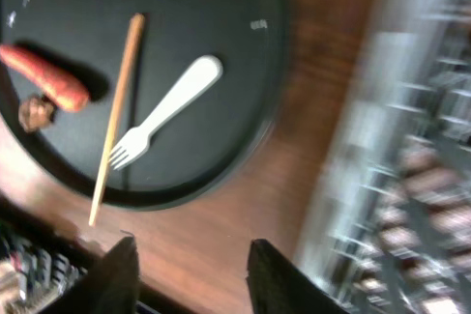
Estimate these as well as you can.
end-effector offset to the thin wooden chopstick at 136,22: 6 cm to the left / 5 cm up / 24 cm forward
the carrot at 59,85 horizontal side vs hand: Left
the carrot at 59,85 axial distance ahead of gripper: 24 cm
